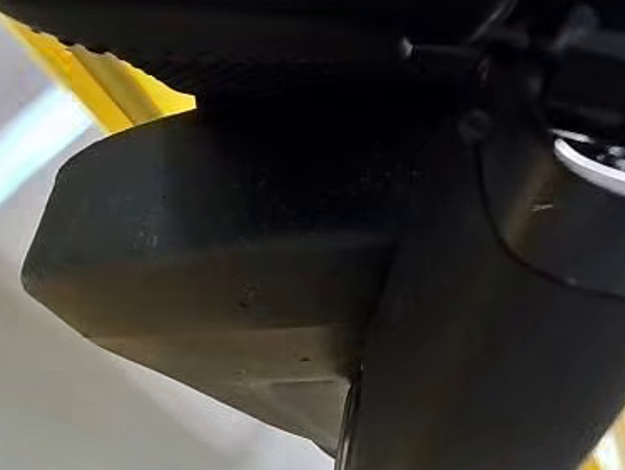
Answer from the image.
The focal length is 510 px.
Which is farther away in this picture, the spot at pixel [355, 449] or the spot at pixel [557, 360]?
the spot at pixel [355, 449]

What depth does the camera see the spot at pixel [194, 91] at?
0.083 metres

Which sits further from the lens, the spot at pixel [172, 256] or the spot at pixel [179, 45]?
the spot at pixel [172, 256]

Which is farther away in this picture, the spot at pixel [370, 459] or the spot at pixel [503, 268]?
the spot at pixel [370, 459]

